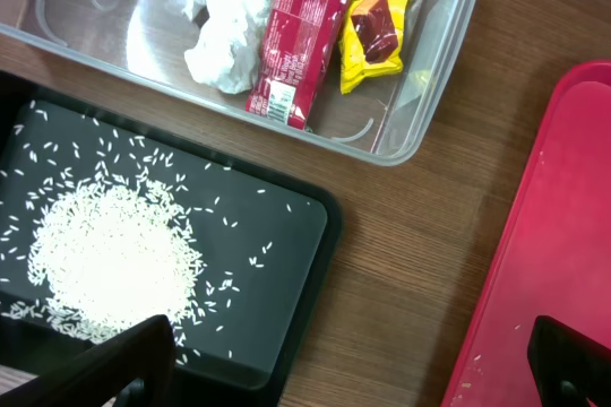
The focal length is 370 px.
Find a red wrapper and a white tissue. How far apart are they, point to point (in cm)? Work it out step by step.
Red wrapper: pixel (304, 20), depth ≈ 24.8 cm
White tissue: pixel (222, 60), depth ≈ 23.8 cm
Difference in the image plane ≈ 6.1 cm
Depth difference = 24.8 - 23.8 = 1.0 cm
Straight-line distance = √(difference in the image plane² + depth difference²) = √(6.1² + 1.0²) = 6.2 cm
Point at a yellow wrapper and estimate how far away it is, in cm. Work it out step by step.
Position in the image: (372, 34)
Edge pixels: (340, 46), (401, 46)
Size in the image = 401 - 340 = 61 px
Actual size ≈ 4.6 cm
Distance = focal length · actual size / size in the image = 370 · 4.6 / 61 = 27.9 cm
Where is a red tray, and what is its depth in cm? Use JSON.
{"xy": [604, 265], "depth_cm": 32.9}
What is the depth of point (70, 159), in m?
0.276
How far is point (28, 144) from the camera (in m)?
0.273
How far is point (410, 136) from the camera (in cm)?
21.9
